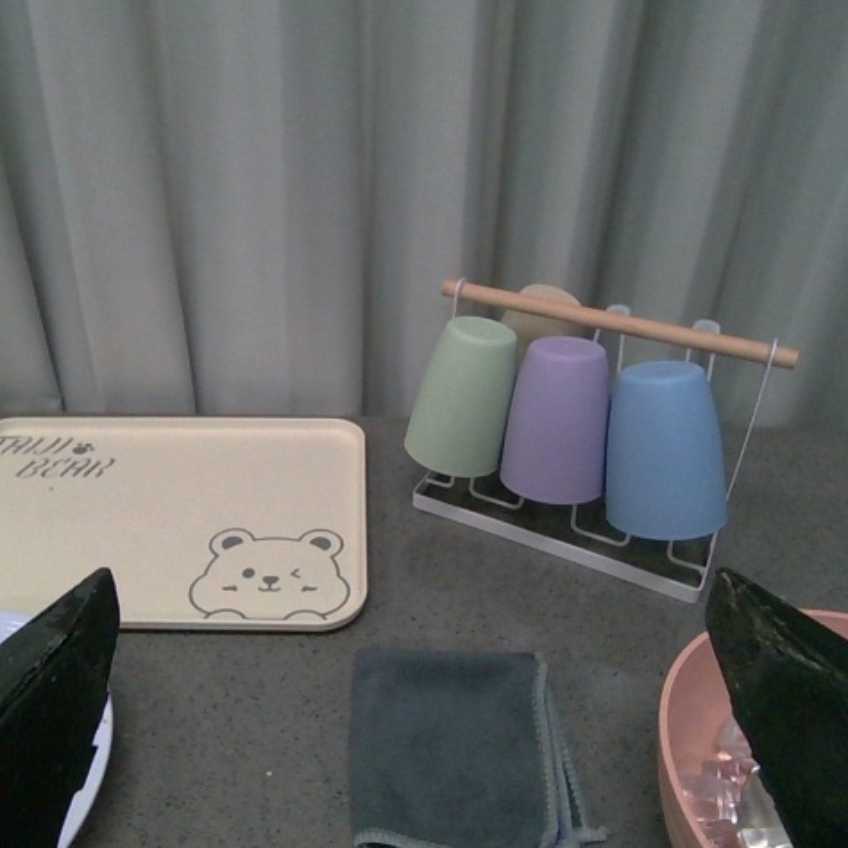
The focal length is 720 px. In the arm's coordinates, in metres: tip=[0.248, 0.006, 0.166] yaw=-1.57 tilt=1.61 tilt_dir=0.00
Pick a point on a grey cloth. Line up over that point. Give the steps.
Grey cloth: pixel (460, 763)
Going straight down, the gripper lands: below the image
Gap right in the image ≈ 0.051 m
Gap up in the image ≈ 0.182 m
Image right, in the arm's axes = (cos(yaw), sin(yaw)) = (cos(-1.57), sin(-1.57)) = (0.001, -1.000)
Image up, in the arm's axes = (-sin(yaw), cos(yaw)) = (1.000, 0.001)
Move = gap right · image right + gap up · image up = 0.051 · (0.001, -1.000) + 0.182 · (1.000, 0.001) = (0.182, -0.051) m
Target = tip + move = (0.248, 0.006) + (0.182, -0.051) = (0.430, -0.045) m
Distance to move = √(0.182² + (-0.051)²) = 0.189 m
Lined up before moving (within 0.02 m)? 0.189 ≥ 0.02, so no
